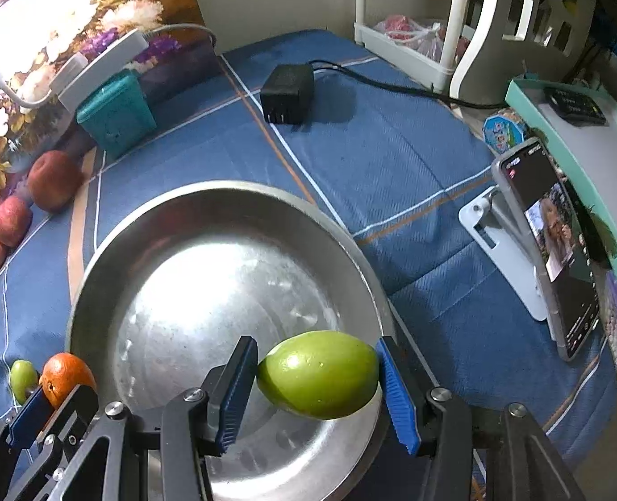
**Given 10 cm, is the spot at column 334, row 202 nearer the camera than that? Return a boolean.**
False

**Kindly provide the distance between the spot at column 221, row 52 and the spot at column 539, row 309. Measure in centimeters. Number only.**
53.5

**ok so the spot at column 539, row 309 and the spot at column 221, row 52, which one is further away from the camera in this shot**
spot at column 221, row 52

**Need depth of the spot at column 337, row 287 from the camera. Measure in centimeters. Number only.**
16.7

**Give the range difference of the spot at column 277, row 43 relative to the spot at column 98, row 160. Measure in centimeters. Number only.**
7.7

